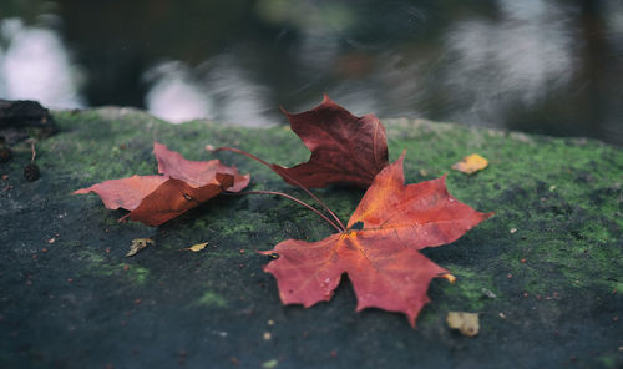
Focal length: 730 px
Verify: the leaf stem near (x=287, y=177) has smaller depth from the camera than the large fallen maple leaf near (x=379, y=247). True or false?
false
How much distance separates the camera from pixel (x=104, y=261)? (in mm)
Depth: 339 mm.
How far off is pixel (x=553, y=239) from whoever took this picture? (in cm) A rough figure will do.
About 36 cm from the camera.
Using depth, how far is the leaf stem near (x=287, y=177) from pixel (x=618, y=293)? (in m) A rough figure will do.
Somewhere around 0.17 m.
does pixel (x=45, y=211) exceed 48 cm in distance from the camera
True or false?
false
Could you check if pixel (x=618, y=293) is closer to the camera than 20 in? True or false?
true
